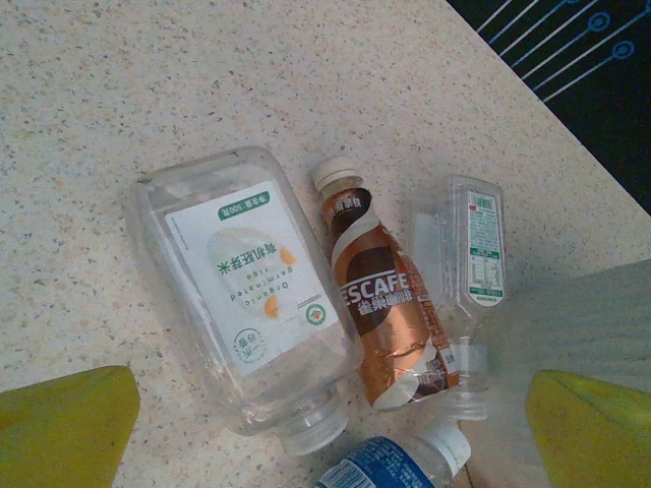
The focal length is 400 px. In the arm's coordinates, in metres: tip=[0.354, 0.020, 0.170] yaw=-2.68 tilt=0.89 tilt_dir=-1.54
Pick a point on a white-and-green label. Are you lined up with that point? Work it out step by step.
White-and-green label: at (244, 306)
Spot straight below the gripper: (228, 378)
Error right in the picture ≈ 0.006 m
Error up in the picture ≈ 0.034 m
Picture right, in the arm's axes = (cos(yaw), sin(yaw)) = (cos(-2.68), sin(-2.68)) = (-0.895, -0.445)
Picture up, in the arm's axes = (-sin(yaw), cos(yaw)) = (0.445, -0.895)
Move = error right × picture right + error up × picture up = 0.006 × (-0.895, -0.445) + 0.034 × (0.445, -0.895) = (0.010, -0.033) m
Target = tip + move = (0.354, 0.020) + (0.010, -0.033) = (0.364, -0.013) m
Length of the move = √(0.010² + (-0.033)²) = 0.034 m
Lined up (within 0.02 m)? 0.034 ≥ 0.02, so no
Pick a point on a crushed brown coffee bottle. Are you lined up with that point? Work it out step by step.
Crushed brown coffee bottle: at (379, 310)
Spot straight below the gripper: (228, 378)
Error right in the picture ≈ 0.084 m
Error up in the picture ≈ 0.038 m
Picture right, in the arm's axes = (cos(yaw), sin(yaw)) = (cos(-2.68), sin(-2.68)) = (-0.895, -0.445)
Picture up, in the arm's axes = (-sin(yaw), cos(yaw)) = (0.445, -0.895)
Move = error right × picture right + error up × picture up = 0.084 × (-0.895, -0.445) + 0.038 × (0.445, -0.895) = (-0.058, -0.071) m
Target = tip + move = (0.354, 0.020) + (-0.058, -0.071) = (0.296, -0.051) m
Length of the move = √((-0.058)² + (-0.071)²) = 0.092 m
Lined up (within 0.02 m)? 0.092 ≥ 0.02, so no
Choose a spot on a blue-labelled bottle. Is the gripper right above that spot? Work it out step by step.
Blue-labelled bottle: at (392, 468)
Spot straight below the gripper: (228, 378)
Error right in the picture ≈ 0.090 m
Error up in the picture ≈ -0.045 m
Picture right, in the arm's axes = (cos(yaw), sin(yaw)) = (cos(-2.68), sin(-2.68)) = (-0.895, -0.445)
Picture up, in the arm's axes = (-sin(yaw), cos(yaw)) = (0.445, -0.895)
Move = error right × picture right + error up × picture up = 0.090 × (-0.895, -0.445) + (-0.045) × (0.445, -0.895) = (-0.101, 0.000) m
Target = tip + move = (0.354, 0.020) + (-0.101, 0.000) = (0.253, 0.020) m
Length of the move = √((-0.101)² + 0.000²) = 0.101 m
Lined up (within 0.02 m)? 0.101 ≥ 0.02, so no
